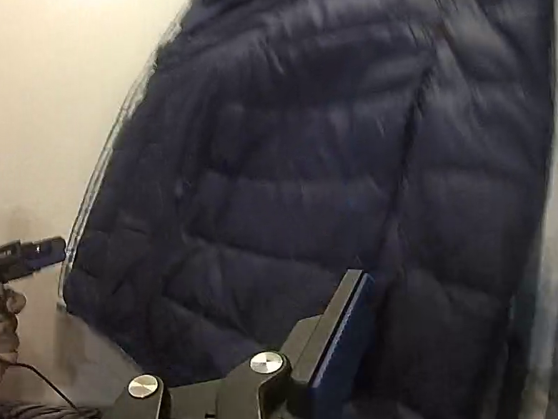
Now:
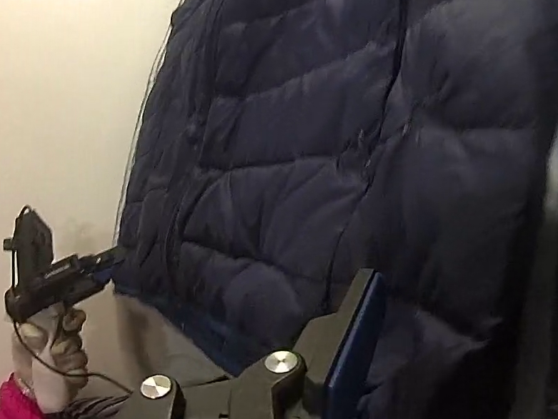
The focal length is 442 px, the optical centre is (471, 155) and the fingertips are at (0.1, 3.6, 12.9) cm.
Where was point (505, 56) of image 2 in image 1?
[488, 239]
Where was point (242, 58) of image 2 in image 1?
[239, 141]
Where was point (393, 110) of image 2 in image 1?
[389, 249]
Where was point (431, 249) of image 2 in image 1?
[414, 364]
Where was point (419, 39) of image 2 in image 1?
[418, 199]
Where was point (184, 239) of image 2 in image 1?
[167, 296]
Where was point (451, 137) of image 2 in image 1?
[438, 288]
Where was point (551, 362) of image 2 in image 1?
out of view
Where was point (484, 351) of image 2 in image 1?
out of view
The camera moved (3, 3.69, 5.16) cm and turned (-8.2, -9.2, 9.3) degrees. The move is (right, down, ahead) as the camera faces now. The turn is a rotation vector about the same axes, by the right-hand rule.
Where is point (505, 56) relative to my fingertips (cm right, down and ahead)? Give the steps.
Match in image 1: (488, 239)
Lens distortion: small
Corrected for the turn = (488, 239) rotated by (8.2, 9.2, -9.3) degrees = (567, 166)
Shift in y = 166 - 56 = 110 px
Pixels from centre = 166 - 155 = 11 px
Depth = (focal length * move down - pixels from centre * move ahead) / shift = (442 * 3.69 - 11 * 5.16) / 110 = (1630.98 - 56.76) / 110 = 1574.22 / 110 = 14.3 cm
Right of the camera = (x - centre x) * depth / focal length = (505 - 471) * 14.3 / 442 = 1.1 cm
Down from the camera = (y - centre y) * depth / focal length = (56 - 155) * 14.3 / 442 = -3.2 cm
Offset = (right, down, depth) - fingertips = (1.1, -3.2, 14.3) - (0.1, 3.6, 12.9) = (1.0, -6.8, 1.4) cm
Between the fingers? no
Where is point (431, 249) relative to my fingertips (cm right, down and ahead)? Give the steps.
Match in image 1: (414, 364)
Lens distortion: large, but it has little effect on this depth
Corrected for the turn = (414, 364) rotated by (8.2, 9.2, -9.3) degrees = (514, 291)
Shift in x = 514 - 431 = 83 px
Pixels from centre = 514 - 471 = 43 px
Depth = (focal length * move right - pixels from centre * move ahead) / shift = (442 * 3 - 43 * 5.16) / 83 = (1326 - 221.88) / 83 = 1104.12 / 83 = 13.3 cm
Right of the camera = (x - centre x) * depth / focal length = (431 - 471) * 13.3 / 442 = -1.2 cm
Down from the camera = (y - centre y) * depth / focal length = (249 - 155) * 13.3 / 442 = 2.8 cm
Offset = (right, down, depth) - fingertips = (-1.2, 2.8, 13.3) - (0.1, 3.6, 12.9) = (-1.3, -0.8, 0.4) cm
Between the fingers? maybe
